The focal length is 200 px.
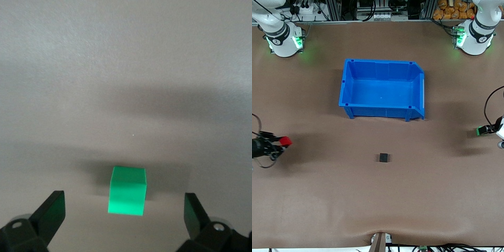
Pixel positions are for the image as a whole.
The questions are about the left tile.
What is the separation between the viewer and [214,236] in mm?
94

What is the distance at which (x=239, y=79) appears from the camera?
18.4cm

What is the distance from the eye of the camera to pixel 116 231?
8.90 inches

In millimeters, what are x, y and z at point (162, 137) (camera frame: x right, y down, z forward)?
(37, 11, 200)

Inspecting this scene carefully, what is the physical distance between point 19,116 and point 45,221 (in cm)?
11.7

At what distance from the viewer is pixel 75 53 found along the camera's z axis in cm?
18.6

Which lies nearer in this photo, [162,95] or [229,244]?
[229,244]

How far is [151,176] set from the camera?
0.209 meters

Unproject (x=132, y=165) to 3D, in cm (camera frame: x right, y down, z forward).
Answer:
(0.6, 4.1, 20.8)

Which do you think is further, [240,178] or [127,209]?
[240,178]

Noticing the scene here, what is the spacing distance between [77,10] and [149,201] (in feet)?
0.644

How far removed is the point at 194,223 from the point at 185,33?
0.153m

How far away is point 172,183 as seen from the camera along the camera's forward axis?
0.210 meters

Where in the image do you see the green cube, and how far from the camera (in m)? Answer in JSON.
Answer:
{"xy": [127, 191], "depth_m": 0.176}

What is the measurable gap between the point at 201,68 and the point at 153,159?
0.099 metres

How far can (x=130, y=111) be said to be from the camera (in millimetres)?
195

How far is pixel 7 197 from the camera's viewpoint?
0.731 feet

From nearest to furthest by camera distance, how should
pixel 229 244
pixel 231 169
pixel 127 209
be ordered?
pixel 229 244, pixel 127 209, pixel 231 169
